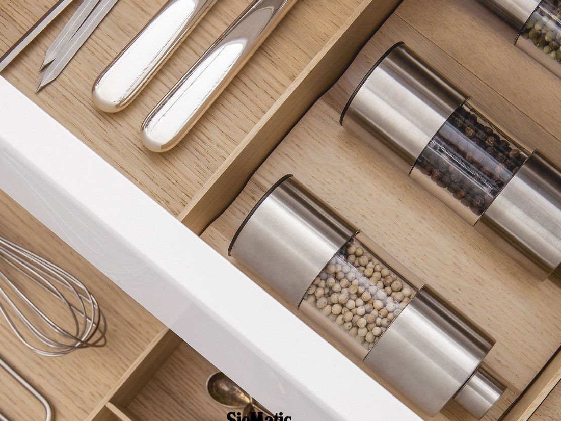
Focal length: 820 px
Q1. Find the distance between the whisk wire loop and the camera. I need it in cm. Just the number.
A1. 41.2

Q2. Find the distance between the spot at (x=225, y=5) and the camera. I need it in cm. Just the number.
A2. 40.5

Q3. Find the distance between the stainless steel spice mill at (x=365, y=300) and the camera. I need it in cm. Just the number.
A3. 37.1

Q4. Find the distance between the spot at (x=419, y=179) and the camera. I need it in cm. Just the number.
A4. 38.9

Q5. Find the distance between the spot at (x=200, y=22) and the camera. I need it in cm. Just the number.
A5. 40.1

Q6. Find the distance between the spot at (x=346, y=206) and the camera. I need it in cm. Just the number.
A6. 39.7

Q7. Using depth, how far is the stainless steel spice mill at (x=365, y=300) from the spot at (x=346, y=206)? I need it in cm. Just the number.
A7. 5.1

